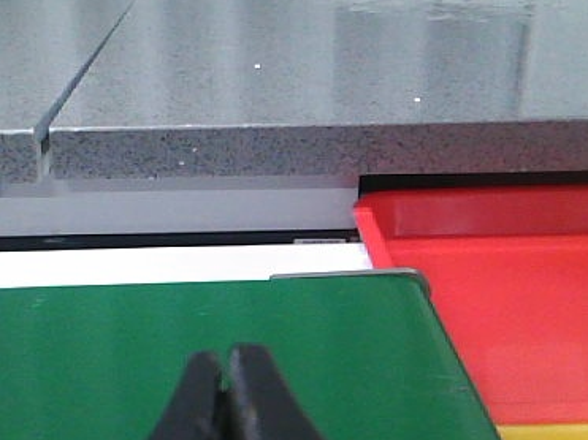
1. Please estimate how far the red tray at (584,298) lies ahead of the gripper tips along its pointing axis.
34.1 cm
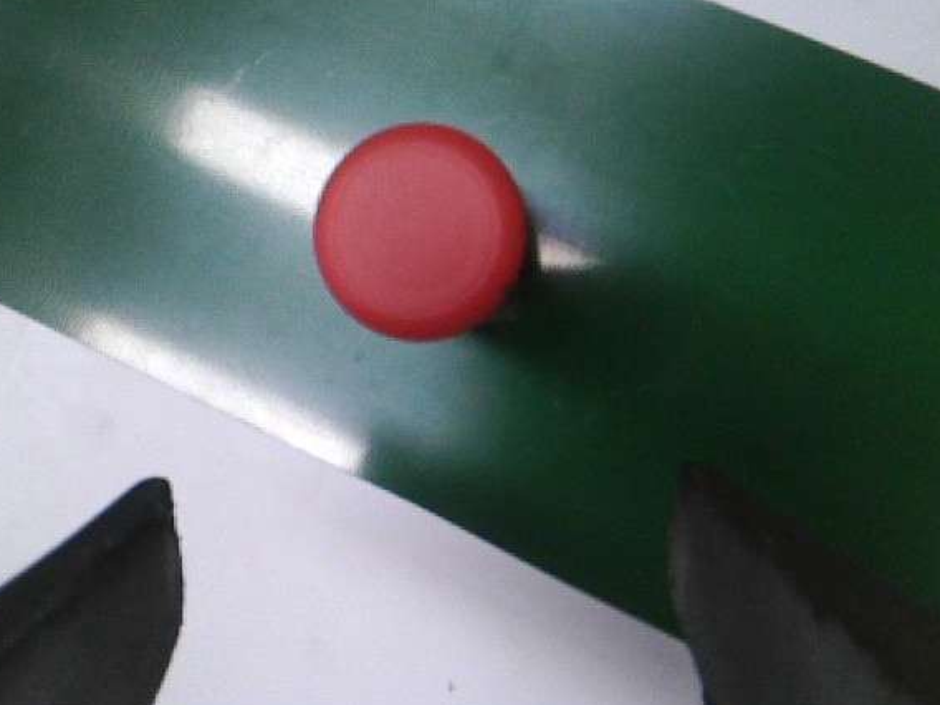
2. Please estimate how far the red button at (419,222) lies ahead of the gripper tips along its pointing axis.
1.6 cm
